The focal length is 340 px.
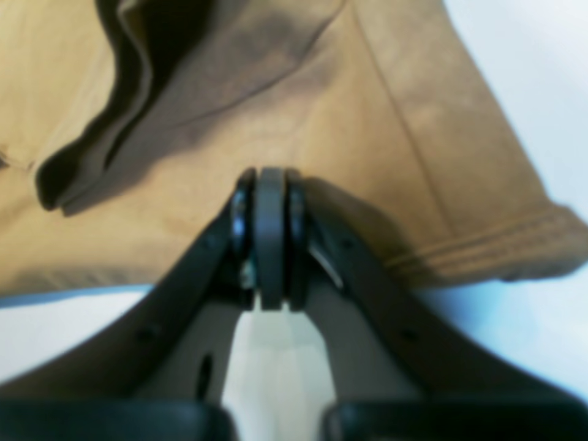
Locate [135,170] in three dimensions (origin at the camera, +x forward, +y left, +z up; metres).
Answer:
(0.164, 0.079, 0.025)

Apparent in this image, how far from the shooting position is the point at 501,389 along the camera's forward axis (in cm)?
5.0

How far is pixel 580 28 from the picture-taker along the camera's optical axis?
102 mm

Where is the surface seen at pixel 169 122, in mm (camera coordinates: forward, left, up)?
(159, 60, 47)

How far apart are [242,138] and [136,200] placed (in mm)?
62

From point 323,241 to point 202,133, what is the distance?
0.10 meters

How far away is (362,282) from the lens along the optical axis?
72mm

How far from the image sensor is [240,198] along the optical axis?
97 millimetres

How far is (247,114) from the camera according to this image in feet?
0.48

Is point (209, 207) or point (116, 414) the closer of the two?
point (116, 414)

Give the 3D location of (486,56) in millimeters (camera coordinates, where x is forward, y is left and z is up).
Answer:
(111, -62, 53)

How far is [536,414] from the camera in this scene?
0.04 m

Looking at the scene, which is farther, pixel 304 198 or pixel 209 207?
pixel 209 207

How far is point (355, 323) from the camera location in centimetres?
7.0

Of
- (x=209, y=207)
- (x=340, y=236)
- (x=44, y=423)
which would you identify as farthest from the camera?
(x=209, y=207)

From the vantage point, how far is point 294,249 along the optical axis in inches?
3.66

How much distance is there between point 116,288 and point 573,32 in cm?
19.8

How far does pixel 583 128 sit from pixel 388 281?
0.257ft

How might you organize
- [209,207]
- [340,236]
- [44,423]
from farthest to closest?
1. [209,207]
2. [340,236]
3. [44,423]

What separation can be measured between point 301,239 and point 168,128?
0.10 metres

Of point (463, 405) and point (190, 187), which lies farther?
point (190, 187)

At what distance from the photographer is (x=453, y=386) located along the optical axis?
50 millimetres

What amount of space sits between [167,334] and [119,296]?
11.7 centimetres
